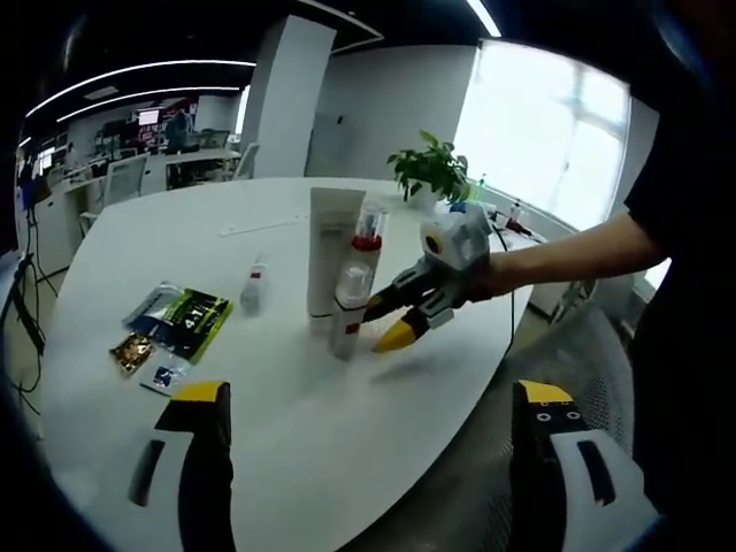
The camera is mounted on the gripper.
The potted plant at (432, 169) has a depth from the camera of 93.9 centimetres.
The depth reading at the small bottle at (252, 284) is 32.2 centimetres.
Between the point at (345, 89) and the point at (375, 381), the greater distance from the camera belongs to the point at (345, 89).
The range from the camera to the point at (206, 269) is 36.3 centimetres.
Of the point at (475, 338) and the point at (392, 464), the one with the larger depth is the point at (475, 338).
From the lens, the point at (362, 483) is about 15.9 centimetres away.
